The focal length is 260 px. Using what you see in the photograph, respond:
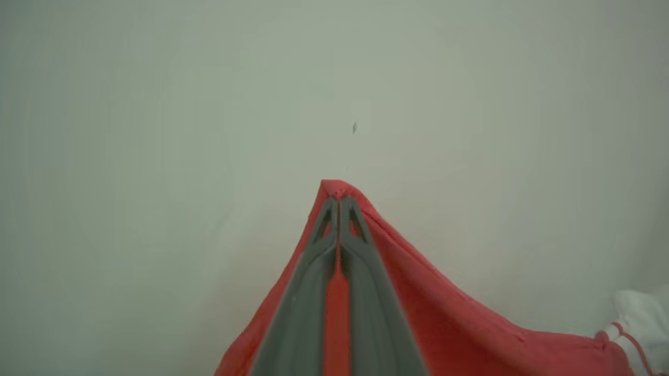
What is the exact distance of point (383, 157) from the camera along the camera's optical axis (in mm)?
272

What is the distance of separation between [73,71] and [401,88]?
0.28 meters

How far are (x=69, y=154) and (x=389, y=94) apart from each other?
287 millimetres

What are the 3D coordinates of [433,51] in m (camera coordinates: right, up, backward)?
(0.106, 0.159, -0.267)

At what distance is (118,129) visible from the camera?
0.20 metres

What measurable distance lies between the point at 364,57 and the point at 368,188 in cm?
13.2

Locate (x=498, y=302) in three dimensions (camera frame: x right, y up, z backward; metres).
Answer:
(0.253, -0.160, -0.385)

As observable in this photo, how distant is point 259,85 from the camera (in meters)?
0.23

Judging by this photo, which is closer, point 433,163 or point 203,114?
point 203,114

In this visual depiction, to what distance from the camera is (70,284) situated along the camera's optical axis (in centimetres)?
21.0

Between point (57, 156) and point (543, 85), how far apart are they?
0.57m

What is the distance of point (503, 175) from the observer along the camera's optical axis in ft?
1.12

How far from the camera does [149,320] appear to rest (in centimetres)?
23.6

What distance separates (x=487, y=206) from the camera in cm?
33.8

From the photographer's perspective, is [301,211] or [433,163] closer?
[301,211]

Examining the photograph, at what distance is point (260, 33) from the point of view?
8.60 inches

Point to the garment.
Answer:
(460, 324)
